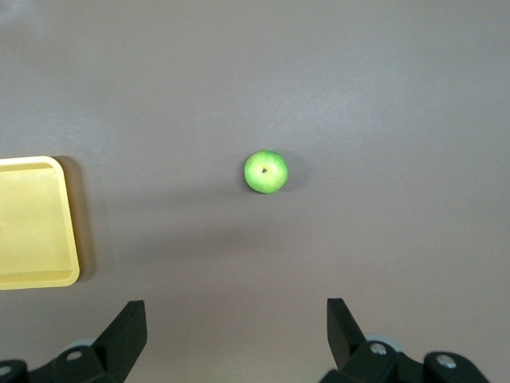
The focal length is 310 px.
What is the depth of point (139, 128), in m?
0.595
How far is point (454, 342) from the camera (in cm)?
61.7
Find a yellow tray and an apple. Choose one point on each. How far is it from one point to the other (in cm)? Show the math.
Yellow tray: pixel (37, 246), depth ≈ 63.6 cm
Apple: pixel (266, 171), depth ≈ 52.2 cm
Offset in the image plane ≈ 49.5 cm
Depth offset = 63.6 − 52.2 = 11.4 cm
Total distance = √(offset in the image plane² + depth offset²) = √(49.5² + 11.4²) = 50.8 cm
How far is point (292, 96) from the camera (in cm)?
57.0
